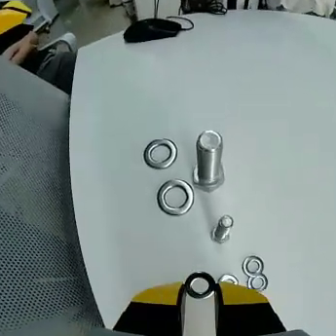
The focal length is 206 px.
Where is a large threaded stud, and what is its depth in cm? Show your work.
Pixel: (208, 159)
Edge pixels: (197, 159), (221, 159)
Size in pixels = 221 - 197 = 24 px
True size ~ 1.9 cm
Depth = focal length * true size / size in pixels = 206 * 1.9 / 24 = 16.3 cm
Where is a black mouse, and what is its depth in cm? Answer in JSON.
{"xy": [152, 28], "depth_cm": 28.5}
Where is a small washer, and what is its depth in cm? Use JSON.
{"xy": [200, 285], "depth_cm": 14.0}
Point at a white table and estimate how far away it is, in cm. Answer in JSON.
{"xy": [334, 118], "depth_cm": 23.2}
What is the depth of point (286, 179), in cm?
20.6
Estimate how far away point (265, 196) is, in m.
0.201
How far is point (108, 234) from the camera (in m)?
0.197
